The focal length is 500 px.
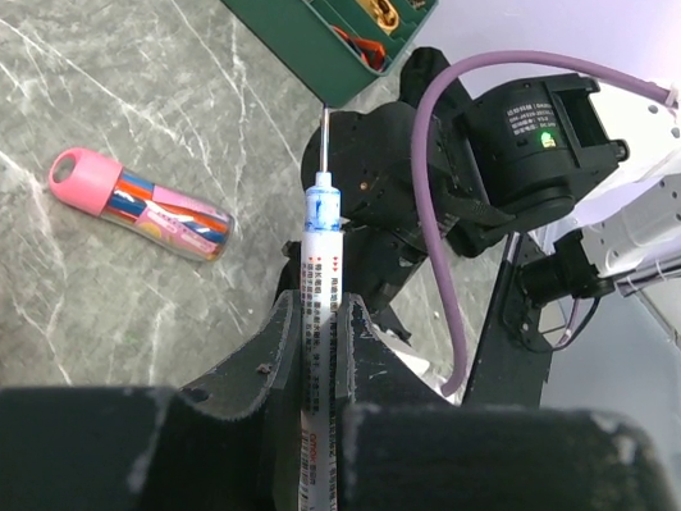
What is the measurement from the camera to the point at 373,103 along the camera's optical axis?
680 millimetres

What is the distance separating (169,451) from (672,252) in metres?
1.03

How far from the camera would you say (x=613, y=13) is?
2.333 ft

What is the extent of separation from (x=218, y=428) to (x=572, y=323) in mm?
801

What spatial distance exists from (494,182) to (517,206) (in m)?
0.02

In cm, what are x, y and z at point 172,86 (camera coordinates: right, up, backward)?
(-16.2, 16.3, -47.9)

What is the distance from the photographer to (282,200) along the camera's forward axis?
0.51 meters

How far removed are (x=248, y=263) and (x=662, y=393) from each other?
0.84m

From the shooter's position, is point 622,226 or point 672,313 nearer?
point 622,226

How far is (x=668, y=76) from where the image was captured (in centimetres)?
73.5

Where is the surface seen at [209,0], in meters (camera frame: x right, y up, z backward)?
(-0.148, 0.287, -0.557)

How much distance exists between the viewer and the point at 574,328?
2.420ft

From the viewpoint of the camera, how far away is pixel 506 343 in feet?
2.13

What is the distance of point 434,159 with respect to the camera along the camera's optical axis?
265 millimetres

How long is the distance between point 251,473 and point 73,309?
0.35m

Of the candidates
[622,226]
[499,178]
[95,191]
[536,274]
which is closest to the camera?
[499,178]

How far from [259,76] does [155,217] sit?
10.08 inches

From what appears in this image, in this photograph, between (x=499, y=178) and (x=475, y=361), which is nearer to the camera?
(x=499, y=178)

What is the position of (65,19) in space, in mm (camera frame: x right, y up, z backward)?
(-241, 207, -435)

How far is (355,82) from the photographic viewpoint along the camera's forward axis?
1.869ft

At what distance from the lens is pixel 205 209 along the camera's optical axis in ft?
1.31

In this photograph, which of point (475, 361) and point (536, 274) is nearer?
point (475, 361)

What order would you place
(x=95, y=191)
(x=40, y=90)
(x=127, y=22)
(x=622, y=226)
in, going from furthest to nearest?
(x=622, y=226) > (x=127, y=22) > (x=40, y=90) > (x=95, y=191)
